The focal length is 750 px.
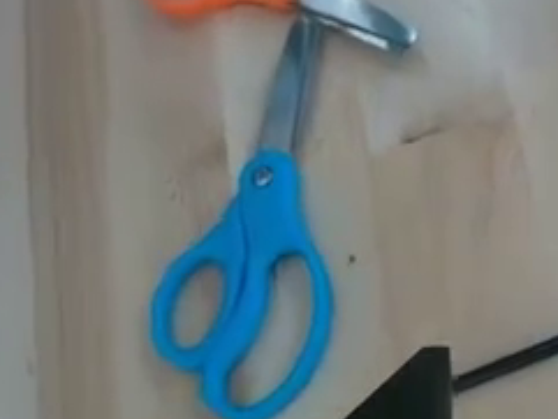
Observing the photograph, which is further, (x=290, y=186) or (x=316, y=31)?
(x=316, y=31)

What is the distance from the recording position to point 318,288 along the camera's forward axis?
8.42 inches

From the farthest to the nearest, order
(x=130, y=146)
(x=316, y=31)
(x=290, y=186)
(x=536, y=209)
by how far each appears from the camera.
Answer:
(x=130, y=146) → (x=316, y=31) → (x=290, y=186) → (x=536, y=209)

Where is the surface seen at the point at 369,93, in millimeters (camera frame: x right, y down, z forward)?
(28, -36, 235)

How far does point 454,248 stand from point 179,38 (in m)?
0.130

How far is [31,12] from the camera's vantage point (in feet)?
1.049

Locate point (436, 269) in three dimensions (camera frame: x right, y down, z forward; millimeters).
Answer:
(43, 16, 204)

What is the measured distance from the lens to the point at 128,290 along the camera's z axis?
25.1 centimetres

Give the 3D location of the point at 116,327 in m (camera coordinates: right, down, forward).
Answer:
(-0.048, 0.037, 0.248)

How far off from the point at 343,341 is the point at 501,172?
65 millimetres

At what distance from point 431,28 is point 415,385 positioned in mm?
167

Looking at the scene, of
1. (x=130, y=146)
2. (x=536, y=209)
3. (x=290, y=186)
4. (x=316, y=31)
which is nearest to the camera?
(x=536, y=209)

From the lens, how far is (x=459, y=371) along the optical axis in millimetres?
191

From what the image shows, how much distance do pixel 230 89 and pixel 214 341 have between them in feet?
0.283

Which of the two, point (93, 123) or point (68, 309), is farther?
point (93, 123)

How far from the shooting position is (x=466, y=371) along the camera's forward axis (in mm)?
190

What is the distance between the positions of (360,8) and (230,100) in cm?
5.2

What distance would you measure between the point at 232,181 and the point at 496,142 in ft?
0.277

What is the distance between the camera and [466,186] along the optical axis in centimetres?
20.9

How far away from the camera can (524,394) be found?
0.181m

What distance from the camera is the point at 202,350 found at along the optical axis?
223 millimetres

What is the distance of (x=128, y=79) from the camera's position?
0.931 feet

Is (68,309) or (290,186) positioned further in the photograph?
(68,309)
